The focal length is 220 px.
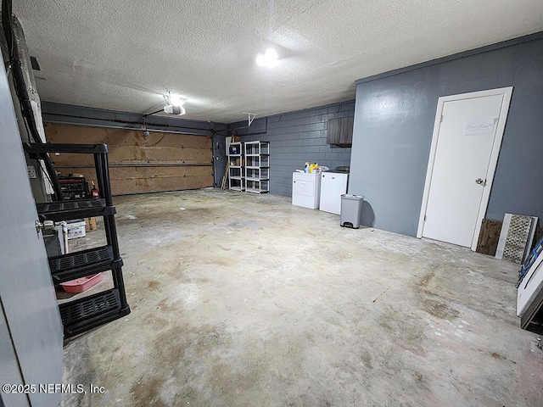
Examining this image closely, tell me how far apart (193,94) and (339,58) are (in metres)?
3.26

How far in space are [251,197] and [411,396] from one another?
6326mm

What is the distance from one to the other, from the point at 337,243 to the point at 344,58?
2639mm

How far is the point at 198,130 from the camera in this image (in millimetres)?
8508

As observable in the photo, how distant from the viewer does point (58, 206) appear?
56.2 inches

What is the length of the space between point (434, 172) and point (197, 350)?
3.74 m

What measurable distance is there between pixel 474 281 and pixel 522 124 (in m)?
1.97

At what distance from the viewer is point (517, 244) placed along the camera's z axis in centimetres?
270

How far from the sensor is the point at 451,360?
4.61 feet

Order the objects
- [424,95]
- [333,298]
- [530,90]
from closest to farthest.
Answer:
[333,298]
[530,90]
[424,95]

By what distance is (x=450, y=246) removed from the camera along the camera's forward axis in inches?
127

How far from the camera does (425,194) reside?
3387mm

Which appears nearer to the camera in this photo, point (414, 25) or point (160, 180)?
point (414, 25)

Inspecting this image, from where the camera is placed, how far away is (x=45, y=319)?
1.04 m

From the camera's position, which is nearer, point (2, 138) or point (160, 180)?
point (2, 138)

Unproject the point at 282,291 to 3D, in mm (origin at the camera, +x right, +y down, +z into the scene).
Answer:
(110, 840, 2109)

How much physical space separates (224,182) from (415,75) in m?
7.10

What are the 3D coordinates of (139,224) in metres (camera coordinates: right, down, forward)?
(-2.46, 0.39, 4.11)

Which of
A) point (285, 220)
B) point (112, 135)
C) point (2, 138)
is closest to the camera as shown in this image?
point (2, 138)

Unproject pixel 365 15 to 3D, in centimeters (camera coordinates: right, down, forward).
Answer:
(92, -184, 216)

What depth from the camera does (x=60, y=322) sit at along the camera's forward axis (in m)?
1.48

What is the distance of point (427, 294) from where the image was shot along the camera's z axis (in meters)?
2.08

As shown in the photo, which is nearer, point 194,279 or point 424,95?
point 194,279
